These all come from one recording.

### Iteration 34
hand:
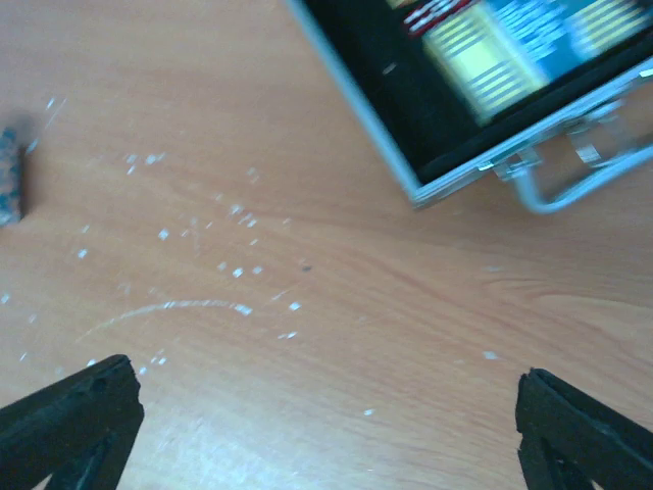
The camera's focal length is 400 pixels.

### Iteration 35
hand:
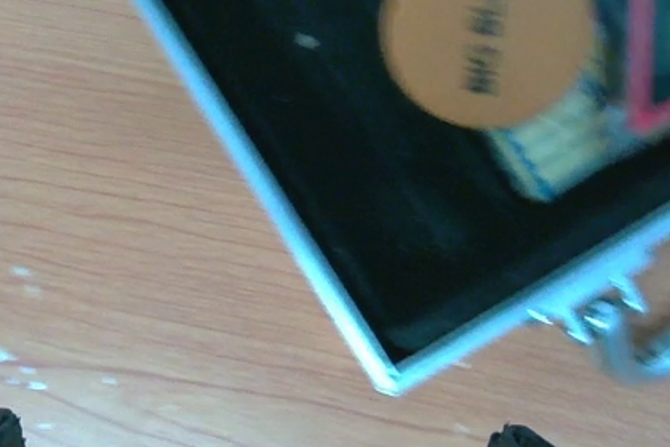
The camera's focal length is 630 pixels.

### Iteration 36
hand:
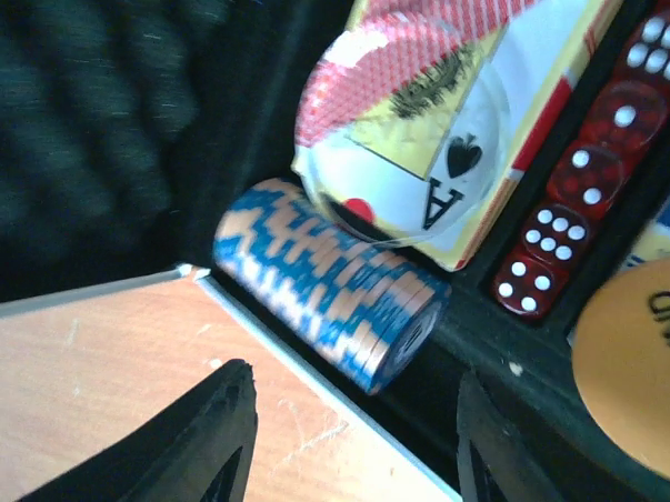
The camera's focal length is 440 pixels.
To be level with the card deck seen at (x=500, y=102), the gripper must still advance 37 mm.
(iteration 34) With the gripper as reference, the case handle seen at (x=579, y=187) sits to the right.
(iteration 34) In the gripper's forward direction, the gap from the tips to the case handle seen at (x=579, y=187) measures 140 mm.
